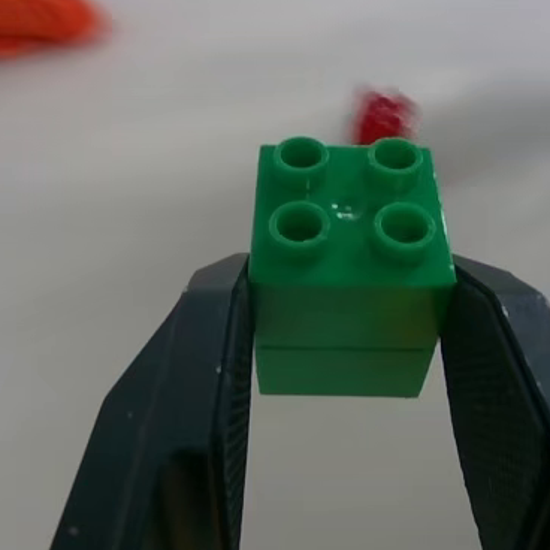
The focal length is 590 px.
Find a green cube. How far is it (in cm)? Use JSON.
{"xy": [351, 265], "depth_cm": 9.1}
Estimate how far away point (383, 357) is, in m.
0.10
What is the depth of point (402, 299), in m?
0.09
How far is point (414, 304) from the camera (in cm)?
9.2
